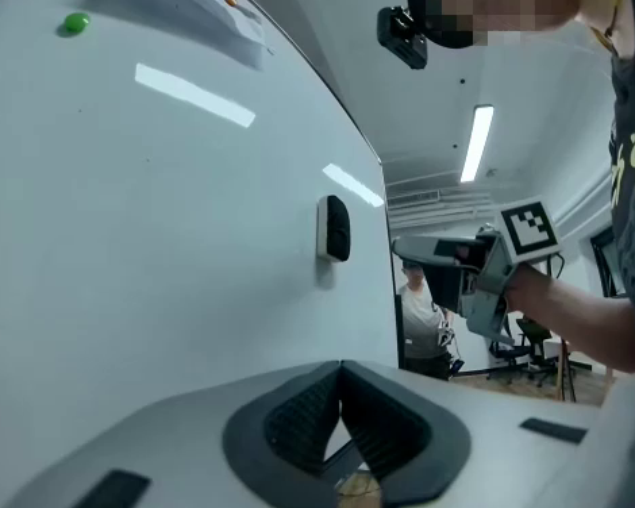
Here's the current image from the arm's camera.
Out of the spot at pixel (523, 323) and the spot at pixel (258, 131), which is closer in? the spot at pixel (258, 131)
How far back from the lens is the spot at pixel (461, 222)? 336.9 cm
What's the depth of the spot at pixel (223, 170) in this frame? 21.5 cm
